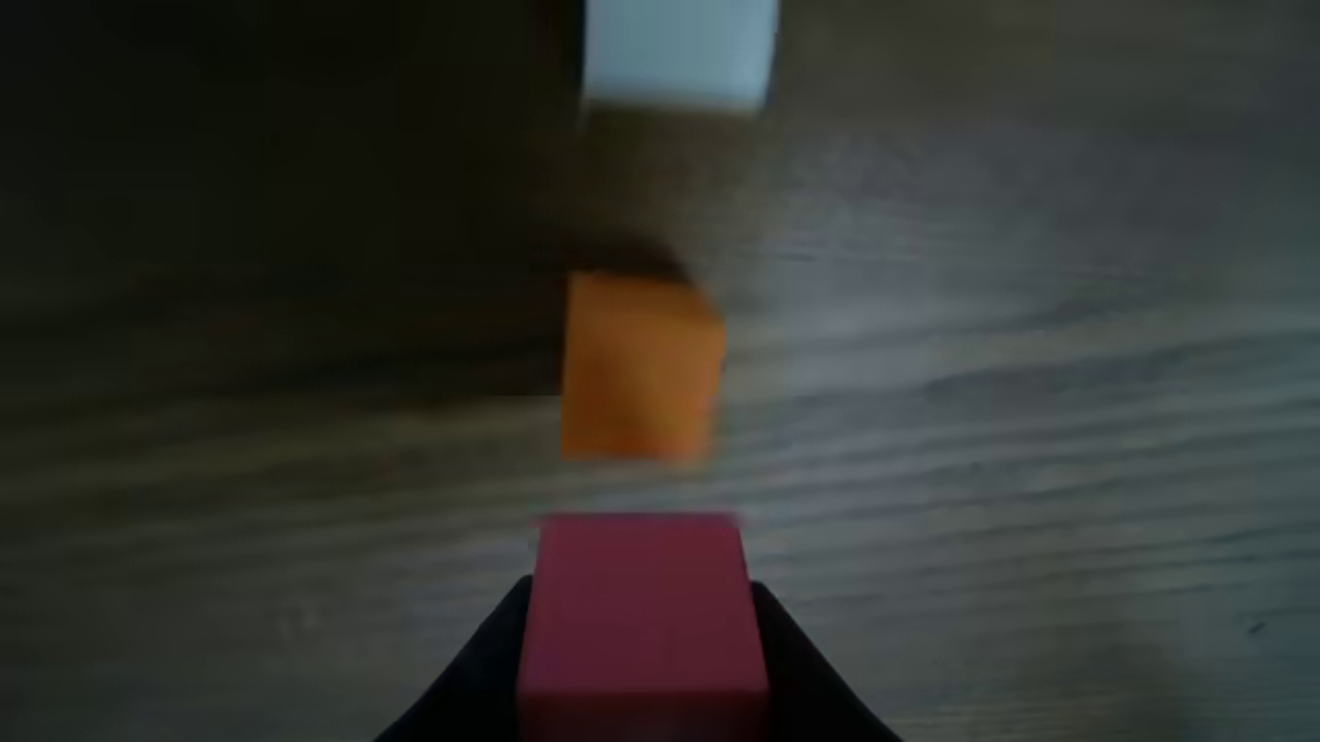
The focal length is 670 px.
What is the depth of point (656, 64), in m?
0.111
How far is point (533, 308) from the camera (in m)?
0.129
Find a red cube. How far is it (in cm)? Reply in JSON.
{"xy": [644, 666], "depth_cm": 7.0}
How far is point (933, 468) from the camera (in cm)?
15.4
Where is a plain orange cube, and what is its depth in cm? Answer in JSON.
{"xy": [644, 353], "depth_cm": 10.8}
